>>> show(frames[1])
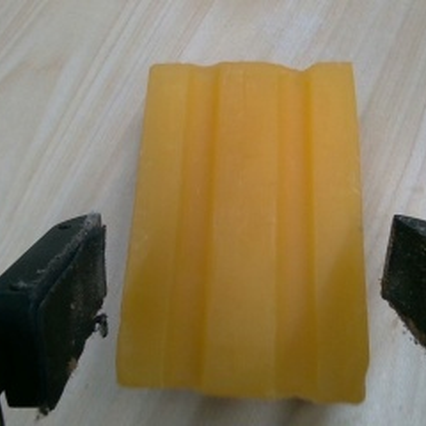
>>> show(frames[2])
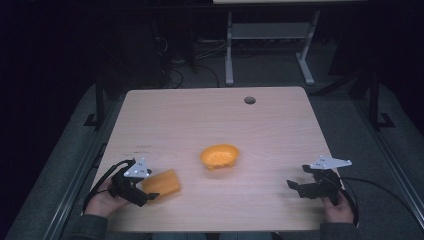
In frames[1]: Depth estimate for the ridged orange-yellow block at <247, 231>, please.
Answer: 4.5 inches
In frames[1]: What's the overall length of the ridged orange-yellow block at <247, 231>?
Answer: 4.1 inches
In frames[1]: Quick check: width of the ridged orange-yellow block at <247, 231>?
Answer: 2.7 inches
